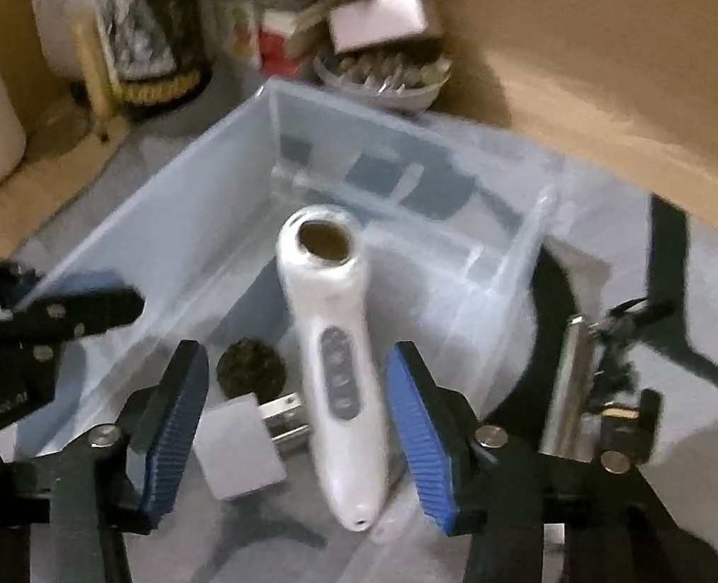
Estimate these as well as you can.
Seen from the camera, the surface at <217, 89> lies at a depth of 288 mm.
For the surface at <537, 32> versus the surface at <538, 303>, closer to the camera is the surface at <538, 303>.
A straight line from the surface at <39, 423> to the surface at <538, 303> would be 279 mm long.
In camera coordinates, the surface at <510, 29> has a depth of 295 mm.
From the viewpoint of this photo, the surface at <99, 478> is 64 mm away.
The depth of the surface at <584, 344> exceeds that of the surface at <39, 423> by 50 mm.
From the surface at <99, 478> to the surface at <537, 32> it is 382 mm.
